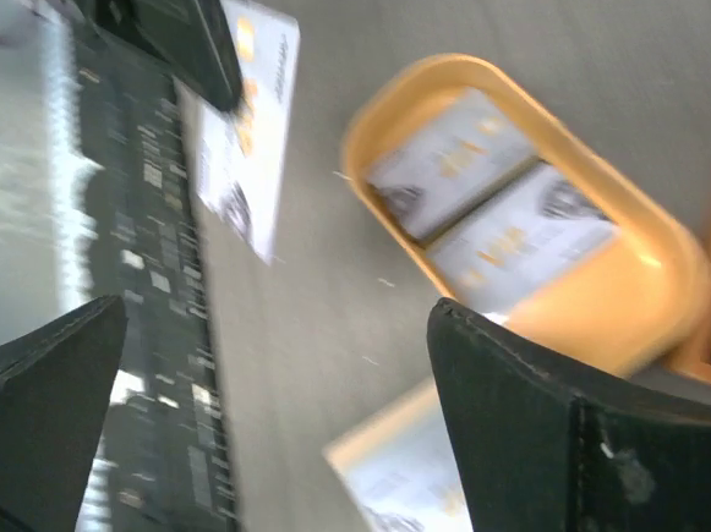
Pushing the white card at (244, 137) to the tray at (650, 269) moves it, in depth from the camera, farther
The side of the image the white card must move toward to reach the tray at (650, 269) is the right.
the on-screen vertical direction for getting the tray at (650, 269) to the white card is up
